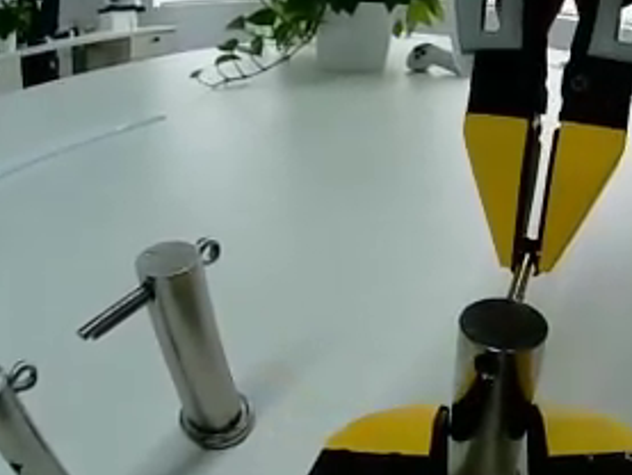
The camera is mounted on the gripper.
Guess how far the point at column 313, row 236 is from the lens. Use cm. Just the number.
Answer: 27.9
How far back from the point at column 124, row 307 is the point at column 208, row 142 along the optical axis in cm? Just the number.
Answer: 33.4
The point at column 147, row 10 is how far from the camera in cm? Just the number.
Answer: 385.5
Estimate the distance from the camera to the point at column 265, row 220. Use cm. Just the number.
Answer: 30.1
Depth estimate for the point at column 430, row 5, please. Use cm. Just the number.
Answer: 84.8
